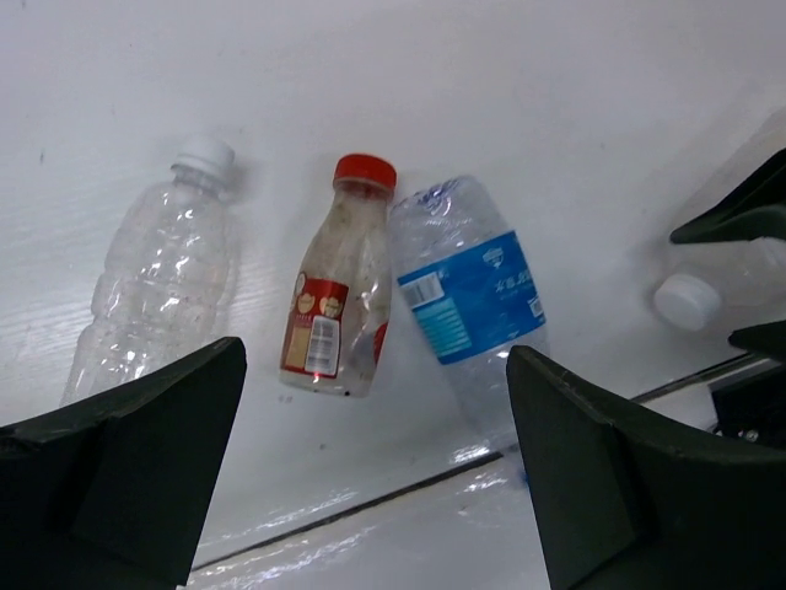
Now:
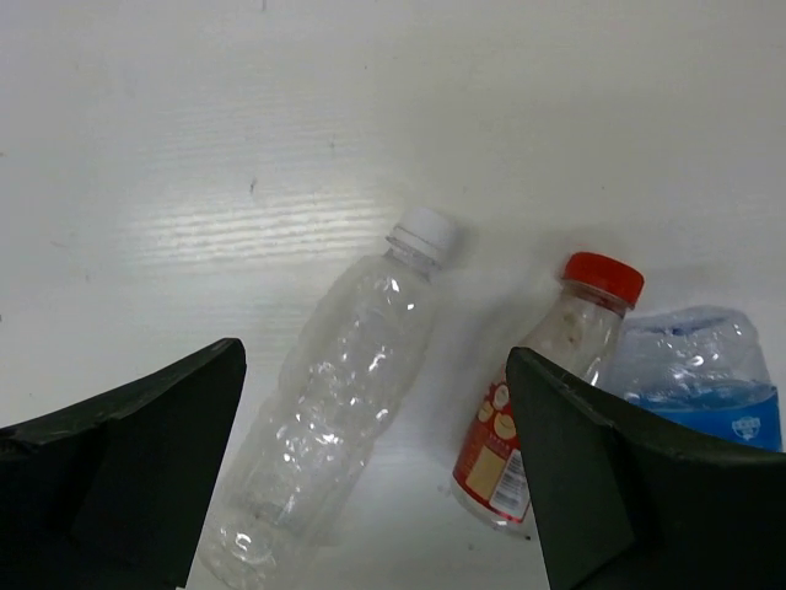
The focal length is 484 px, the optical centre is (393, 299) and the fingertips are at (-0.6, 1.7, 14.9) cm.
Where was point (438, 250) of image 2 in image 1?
[214, 163]
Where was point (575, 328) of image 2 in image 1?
[345, 212]
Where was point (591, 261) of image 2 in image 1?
[353, 159]
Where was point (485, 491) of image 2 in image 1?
[300, 361]
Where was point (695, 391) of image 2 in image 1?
[452, 239]
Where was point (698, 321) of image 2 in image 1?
[439, 186]
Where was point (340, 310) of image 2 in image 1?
[143, 236]
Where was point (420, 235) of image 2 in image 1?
[196, 154]
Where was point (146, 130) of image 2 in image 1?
out of view
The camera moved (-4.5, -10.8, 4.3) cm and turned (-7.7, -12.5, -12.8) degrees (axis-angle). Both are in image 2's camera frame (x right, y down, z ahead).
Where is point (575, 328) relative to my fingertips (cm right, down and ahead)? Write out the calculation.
Same point in image 1: (345, 212)
Lens distortion: small
Corrected for the turn = (345, 212) rotated by (7.7, 12.5, 12.8) degrees = (479, 145)
Parallax in y = 145 - 328 = -183 px
Pixels from centre = 145 - 299 = -154 px
Depth = (focal length × move down - pixels from centre × move ahead) / parallax = (484 × (-10.8) - (-154) × 4.3) / (-183) = (-5227.2 - (-662.2)) / (-183) = -4565 / (-183) = 24.9 cm
Right of the camera = (x - centre x) × depth / focal length = (575 - 393) × 24.9 / 484 = 9.4 cm
Down from the camera = (y - centre y) × depth / focal length = (328 - 299) × 24.9 / 484 = 1.5 cm
From the fingertips = (right, down, depth) - fingertips = (9.4, 1.5, 24.9) - (-0.6, 1.7, 14.9) = (10.0, -0.2, 10.0) cm
Between the fingers? no
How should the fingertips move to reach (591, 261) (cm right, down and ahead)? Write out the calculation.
Same point in image 1: (353, 159)
Lens distortion: small
Corrected for the turn = (353, 159) rotated by (7.7, 12.5, 12.8) degrees = (501, 89)
Parallax in y = 89 - 261 = -172 px
Pixels from centre = 89 - 299 = -210 px
Depth = (focal length × move down - pixels from centre × move ahead) / parallax = (484 × (-10.8) - (-210) × 4.3) / (-172) = (-5227.2 - (-903)) / (-172) = -4324.2 / (-172) = 25.1 cm
Right of the camera = (x - centre x) × depth / focal length = (591 - 393) × 25.1 / 484 = 10.3 cm
Down from the camera = (y - centre y) × depth / focal length = (261 - 299) × 25.1 / 484 = -2.0 cm
From the fingertips = (right, down, depth) - fingertips = (10.3, -2.0, 25.1) - (-0.6, 1.7, 14.9) = (10.9, -3.7, 10.2) cm
Between the fingers? no
